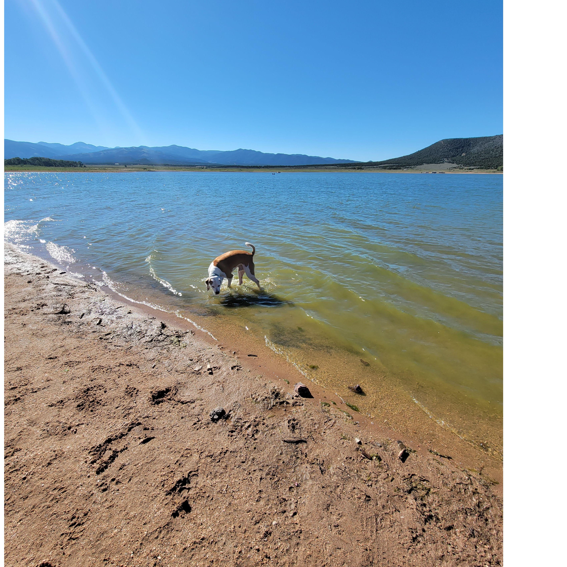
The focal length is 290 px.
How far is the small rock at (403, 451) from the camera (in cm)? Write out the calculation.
Opposite edges: (402, 442), (403, 462)
True size: about 24.2 cm
Size in pixels = sqrt((403 - 402)^2 + (462 - 442)^2) = 20 px
Depth = focal length * true size / size in pixels = 290 * 24.2 / 20 = 350.9 cm
